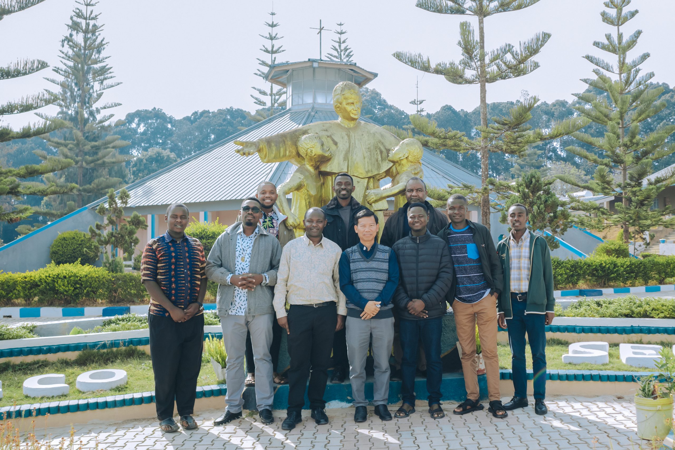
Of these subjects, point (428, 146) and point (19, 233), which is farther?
point (19, 233)

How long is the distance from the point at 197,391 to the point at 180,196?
14910 mm

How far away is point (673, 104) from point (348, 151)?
1571 inches

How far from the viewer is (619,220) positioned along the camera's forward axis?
1599 cm

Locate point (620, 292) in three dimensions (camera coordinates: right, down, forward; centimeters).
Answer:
(674, 161, 1280)

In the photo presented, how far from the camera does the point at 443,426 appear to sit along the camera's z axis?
13.0 feet

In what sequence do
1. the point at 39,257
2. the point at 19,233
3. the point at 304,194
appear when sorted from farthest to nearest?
the point at 19,233 > the point at 39,257 > the point at 304,194

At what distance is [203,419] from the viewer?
169 inches

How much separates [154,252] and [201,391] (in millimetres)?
1404

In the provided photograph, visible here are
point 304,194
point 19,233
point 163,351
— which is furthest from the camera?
point 19,233

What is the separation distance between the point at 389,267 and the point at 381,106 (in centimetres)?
4872

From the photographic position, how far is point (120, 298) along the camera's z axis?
11266mm

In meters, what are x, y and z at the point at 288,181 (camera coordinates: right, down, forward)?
(-0.44, -0.39, 4.76)

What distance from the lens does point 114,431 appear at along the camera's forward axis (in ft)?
13.3

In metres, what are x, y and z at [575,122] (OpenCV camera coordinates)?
(5.77, -2.48, 13.01)

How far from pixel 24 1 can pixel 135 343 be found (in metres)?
9.84

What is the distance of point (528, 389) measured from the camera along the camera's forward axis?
489 centimetres

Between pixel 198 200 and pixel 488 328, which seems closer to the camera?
pixel 488 328

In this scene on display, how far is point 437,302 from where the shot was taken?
3.99 metres

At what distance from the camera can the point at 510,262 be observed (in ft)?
14.1

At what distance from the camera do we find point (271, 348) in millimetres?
4480

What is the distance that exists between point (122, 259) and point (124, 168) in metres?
22.4
